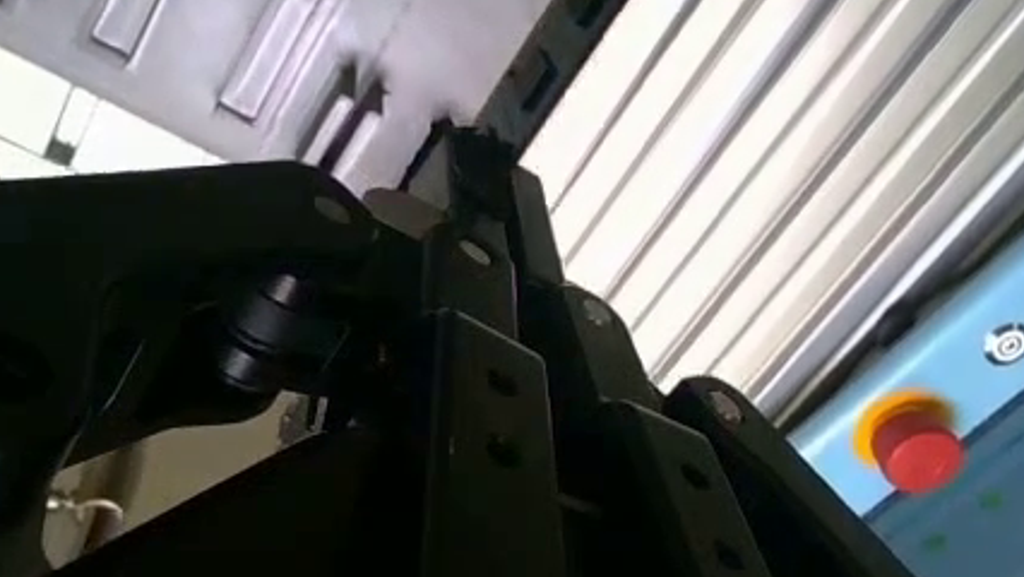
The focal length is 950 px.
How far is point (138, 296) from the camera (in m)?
0.089
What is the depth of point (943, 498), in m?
0.379
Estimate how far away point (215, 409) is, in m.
0.105
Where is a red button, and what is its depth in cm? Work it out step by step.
Location: (917, 448)
Opposite edges: (892, 417), (942, 484)
Span in pixels = sqrt((942 - 892)^2 + (484 - 417)^2) = 84 px
Physical span: about 3.0 cm
Depth = focal length * physical span / span in pixels = 950 * 3.0 / 84 = 33.9 cm
